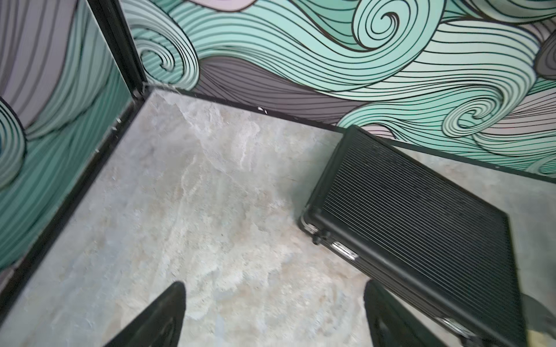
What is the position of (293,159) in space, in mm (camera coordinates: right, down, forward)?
(35, -31, 374)

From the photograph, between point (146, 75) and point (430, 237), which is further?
point (146, 75)

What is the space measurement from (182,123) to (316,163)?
0.273 metres

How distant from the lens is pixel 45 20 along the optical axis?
24.7 centimetres

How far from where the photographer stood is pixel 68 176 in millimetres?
298

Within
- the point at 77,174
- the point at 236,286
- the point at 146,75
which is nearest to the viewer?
the point at 236,286

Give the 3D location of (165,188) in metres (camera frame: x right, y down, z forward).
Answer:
(-0.170, 0.017, 0.303)

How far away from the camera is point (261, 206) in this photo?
1.020ft

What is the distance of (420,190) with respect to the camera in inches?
12.25

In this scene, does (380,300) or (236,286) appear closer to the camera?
(380,300)

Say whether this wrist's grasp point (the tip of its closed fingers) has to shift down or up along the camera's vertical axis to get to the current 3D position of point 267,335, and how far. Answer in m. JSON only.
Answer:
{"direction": "down", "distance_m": 0.127}

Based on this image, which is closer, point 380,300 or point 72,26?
point 380,300

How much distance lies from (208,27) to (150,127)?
0.663ft

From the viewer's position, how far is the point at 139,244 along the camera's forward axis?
25.5 cm

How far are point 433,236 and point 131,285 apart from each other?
1.307 ft

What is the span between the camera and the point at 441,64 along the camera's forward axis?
366mm

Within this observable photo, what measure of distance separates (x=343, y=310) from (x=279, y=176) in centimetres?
20.6

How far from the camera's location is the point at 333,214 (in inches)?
10.38

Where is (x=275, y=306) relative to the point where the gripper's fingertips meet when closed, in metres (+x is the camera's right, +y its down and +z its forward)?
(0.001, 0.104, 0.153)

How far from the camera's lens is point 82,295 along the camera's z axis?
0.221 metres

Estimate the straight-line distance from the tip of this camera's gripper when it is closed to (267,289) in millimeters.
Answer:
183

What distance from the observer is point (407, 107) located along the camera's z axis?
440 millimetres

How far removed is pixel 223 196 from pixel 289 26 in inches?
11.87

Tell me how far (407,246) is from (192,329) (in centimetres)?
28.4

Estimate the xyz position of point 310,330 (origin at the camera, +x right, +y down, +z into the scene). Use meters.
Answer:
(0.044, 0.179, 0.243)

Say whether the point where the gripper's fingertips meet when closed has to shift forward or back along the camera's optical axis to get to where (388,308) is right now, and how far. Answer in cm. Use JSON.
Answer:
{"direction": "back", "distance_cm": 2.2}

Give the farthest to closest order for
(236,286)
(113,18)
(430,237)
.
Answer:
(113,18)
(430,237)
(236,286)
